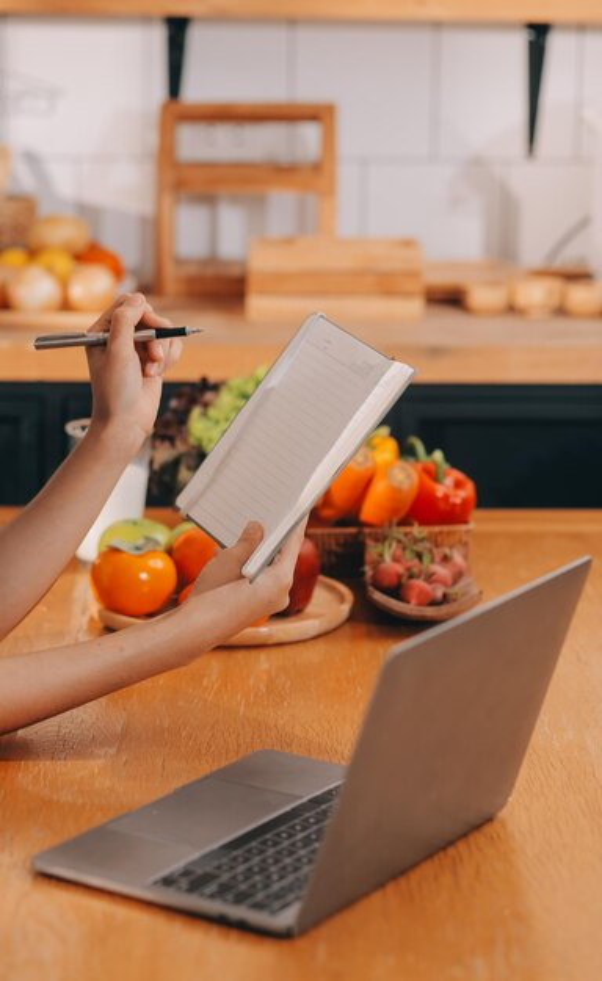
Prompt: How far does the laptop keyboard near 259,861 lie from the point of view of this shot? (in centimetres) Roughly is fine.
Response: It's about 178 cm away.

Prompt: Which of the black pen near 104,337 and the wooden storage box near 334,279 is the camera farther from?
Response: It's the wooden storage box.

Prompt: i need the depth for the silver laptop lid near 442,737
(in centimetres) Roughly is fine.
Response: Roughly 176 cm from the viewpoint.

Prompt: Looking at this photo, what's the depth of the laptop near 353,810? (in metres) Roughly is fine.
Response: 1.68 m or so.

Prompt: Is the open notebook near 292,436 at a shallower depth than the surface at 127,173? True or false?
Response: True

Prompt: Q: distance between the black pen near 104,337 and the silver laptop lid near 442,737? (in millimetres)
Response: Looks like 591 mm.

